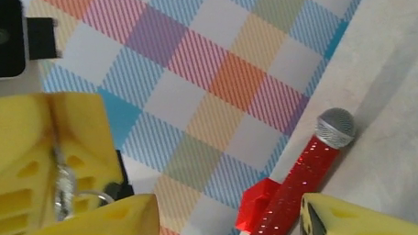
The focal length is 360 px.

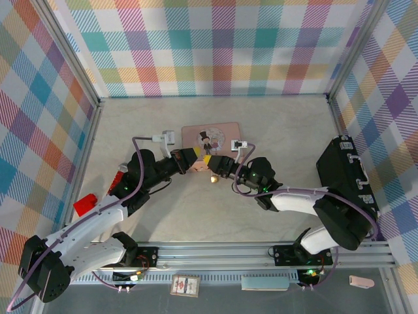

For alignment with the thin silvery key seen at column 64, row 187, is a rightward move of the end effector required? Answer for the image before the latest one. No.
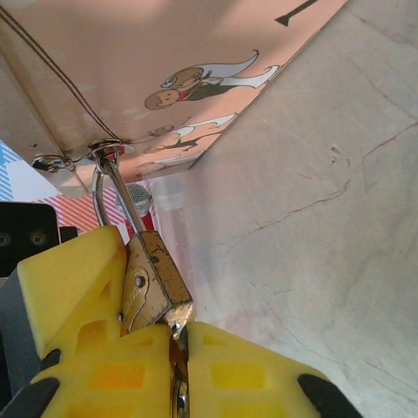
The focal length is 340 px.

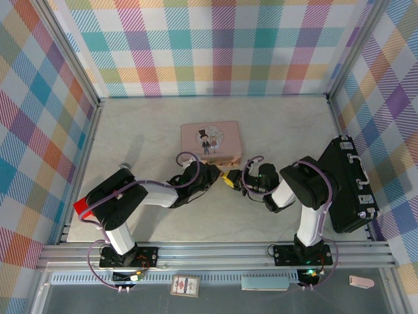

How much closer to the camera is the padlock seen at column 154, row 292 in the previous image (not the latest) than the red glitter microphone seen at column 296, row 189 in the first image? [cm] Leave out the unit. 38.3
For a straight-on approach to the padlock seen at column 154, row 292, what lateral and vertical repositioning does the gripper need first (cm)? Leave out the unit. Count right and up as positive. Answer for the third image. (-0.6, 1.3)
